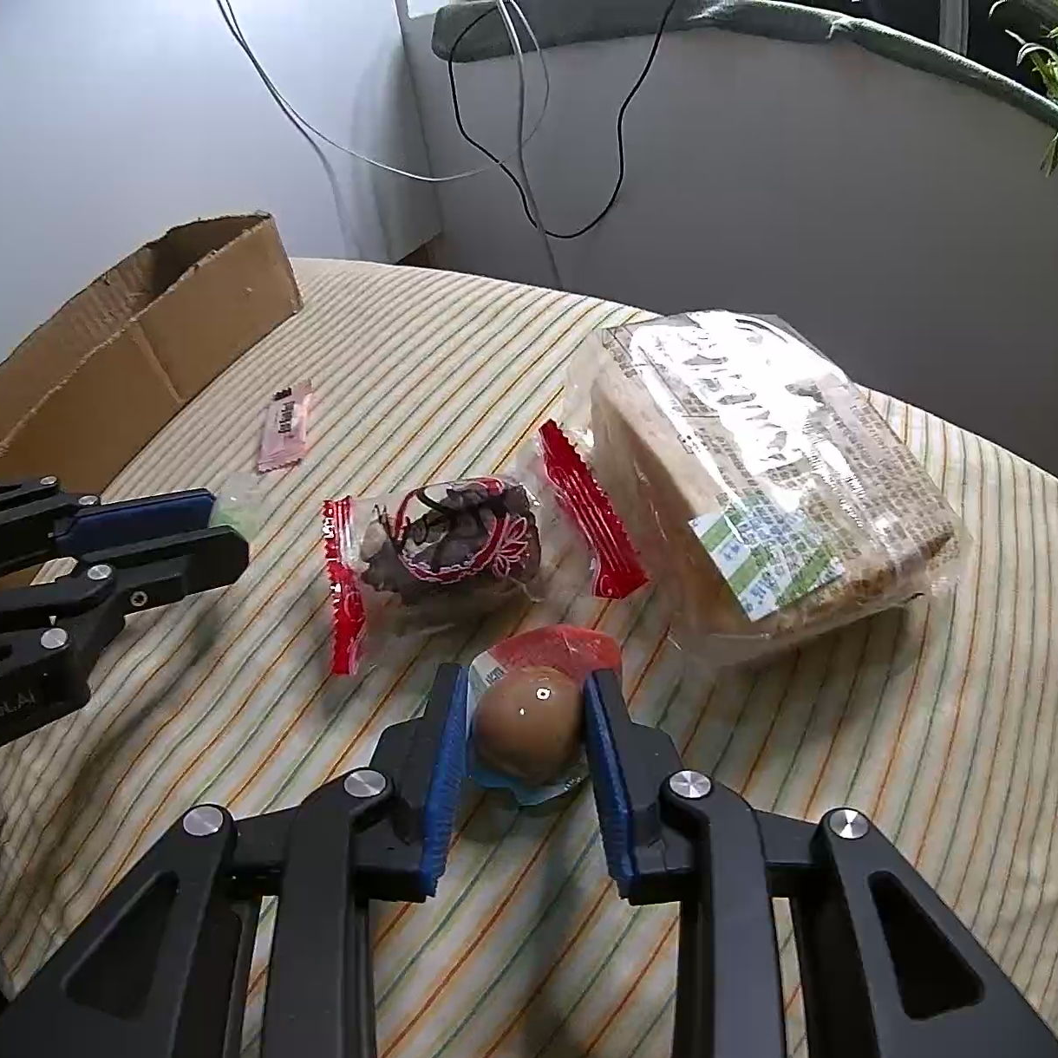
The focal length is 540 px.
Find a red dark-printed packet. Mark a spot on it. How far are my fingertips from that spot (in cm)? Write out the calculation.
Where the fingertips would meet: at (524, 696), depth ≈ 12.9 cm
Red dark-printed packet: at (417, 561), depth ≈ 13.5 cm
Forward = object depth − fingertip depth = 13.5 − 12.9 = 0.6 cm
Right of the fingertips ≈ -2.7 cm
Down from the fingertips ≈ -3.3 cm
Straight-line distance = √(forward² + right² + down²) = √(0.6² + (-2.7)² + (-3.3)²) = 4.3 cm
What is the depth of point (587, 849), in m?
0.113
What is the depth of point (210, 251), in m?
0.288
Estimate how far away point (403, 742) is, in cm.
9.3
